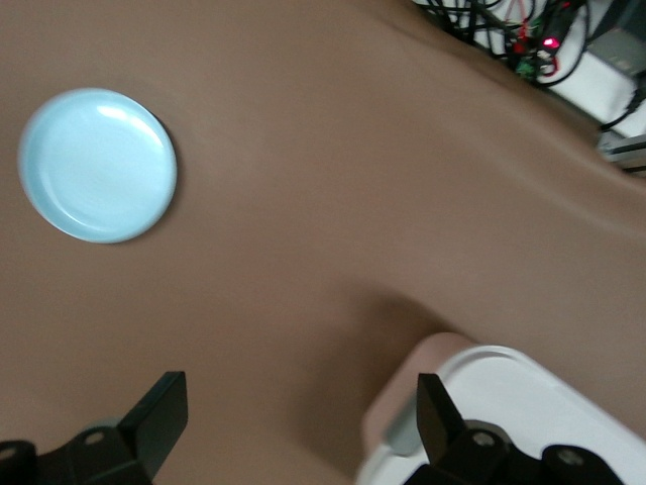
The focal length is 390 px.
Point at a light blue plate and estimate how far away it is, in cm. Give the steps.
Pixel: (97, 166)
Edges: (19, 165), (176, 165)
Span in pixels = 176 − 19 = 157 px
Physical span ≈ 18.8 cm
Distance = focal length × physical span ÷ span in pixels = 390 × 18.8 ÷ 157 = 46.7 cm
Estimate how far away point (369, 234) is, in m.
0.52
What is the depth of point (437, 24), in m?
0.50
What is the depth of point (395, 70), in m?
0.51
